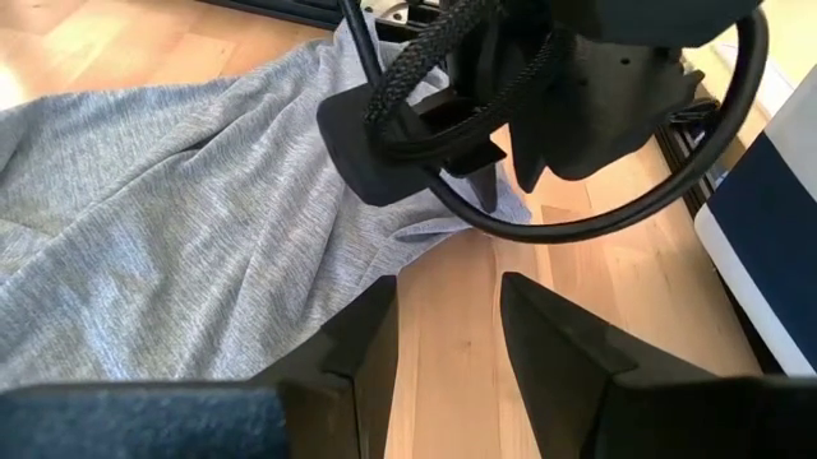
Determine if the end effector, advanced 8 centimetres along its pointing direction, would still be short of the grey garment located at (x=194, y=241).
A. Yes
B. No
A.
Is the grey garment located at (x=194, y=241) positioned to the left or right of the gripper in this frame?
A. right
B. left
B.
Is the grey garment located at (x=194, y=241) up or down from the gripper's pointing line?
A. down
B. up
A.
